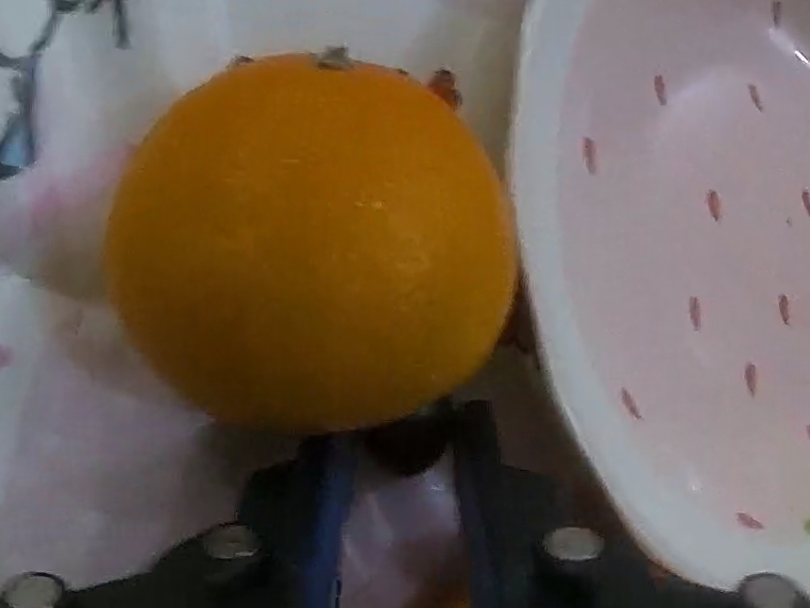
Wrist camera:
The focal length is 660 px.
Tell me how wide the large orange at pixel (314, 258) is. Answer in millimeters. approx. 58 millimetres
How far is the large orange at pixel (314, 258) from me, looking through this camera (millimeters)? approx. 79 millimetres
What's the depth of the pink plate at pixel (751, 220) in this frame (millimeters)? approx. 167 millimetres
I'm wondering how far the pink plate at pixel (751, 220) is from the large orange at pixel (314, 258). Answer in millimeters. approx. 142 millimetres
